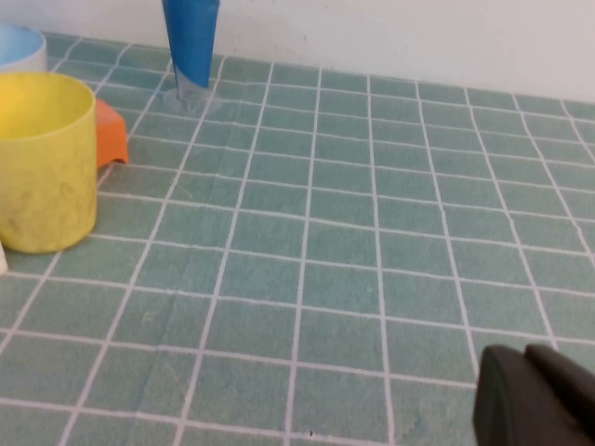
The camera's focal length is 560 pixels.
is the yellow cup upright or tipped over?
upright
depth from camera for point column 66, row 360
28.7 centimeters
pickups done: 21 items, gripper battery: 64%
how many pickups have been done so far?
21 items
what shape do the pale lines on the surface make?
a grid of squares
How far back from the lens is point column 248, row 297?
33.1 centimeters
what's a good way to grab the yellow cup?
grip it gently by the rim
